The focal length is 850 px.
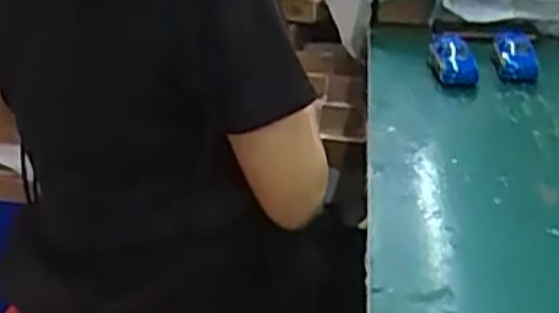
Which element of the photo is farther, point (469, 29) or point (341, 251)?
point (469, 29)

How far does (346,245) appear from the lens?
3.363ft

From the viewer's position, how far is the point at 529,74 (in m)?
1.115

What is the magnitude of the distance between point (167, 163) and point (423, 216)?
1.024ft

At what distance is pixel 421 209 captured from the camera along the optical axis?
2.577ft

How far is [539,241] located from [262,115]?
29.6 centimetres

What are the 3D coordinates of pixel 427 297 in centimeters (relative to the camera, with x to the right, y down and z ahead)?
(11.8, 11.3, 67.6)

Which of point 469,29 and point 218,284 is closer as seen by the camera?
point 218,284

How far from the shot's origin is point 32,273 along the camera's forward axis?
3.617 ft

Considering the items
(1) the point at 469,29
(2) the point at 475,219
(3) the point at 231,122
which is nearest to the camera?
(2) the point at 475,219

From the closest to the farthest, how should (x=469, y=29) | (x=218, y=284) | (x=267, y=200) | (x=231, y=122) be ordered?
(x=231, y=122) < (x=267, y=200) < (x=218, y=284) < (x=469, y=29)

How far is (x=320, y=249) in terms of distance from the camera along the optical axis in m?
1.029

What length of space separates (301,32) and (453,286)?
3.699 ft

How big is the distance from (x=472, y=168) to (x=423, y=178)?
0.231ft

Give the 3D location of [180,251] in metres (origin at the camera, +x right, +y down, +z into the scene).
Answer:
(-0.118, 0.114, 1.027)

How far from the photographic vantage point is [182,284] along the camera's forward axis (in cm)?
106.6

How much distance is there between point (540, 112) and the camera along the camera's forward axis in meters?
1.012

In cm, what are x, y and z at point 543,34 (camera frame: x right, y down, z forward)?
(38.7, -17.9, 122.5)

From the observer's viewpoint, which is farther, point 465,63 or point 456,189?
point 465,63

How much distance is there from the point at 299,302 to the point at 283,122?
35.9cm

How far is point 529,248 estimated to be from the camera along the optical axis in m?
0.736

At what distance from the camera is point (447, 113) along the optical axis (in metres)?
1.039
